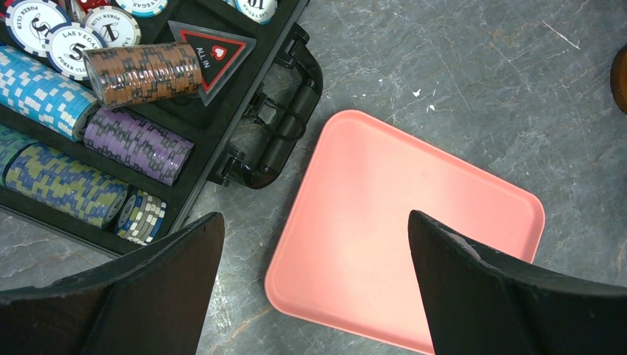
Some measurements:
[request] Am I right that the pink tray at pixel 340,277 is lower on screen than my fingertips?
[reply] yes
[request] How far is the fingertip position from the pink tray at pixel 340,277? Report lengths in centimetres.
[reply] 21.4 centimetres
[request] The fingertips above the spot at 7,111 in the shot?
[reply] no
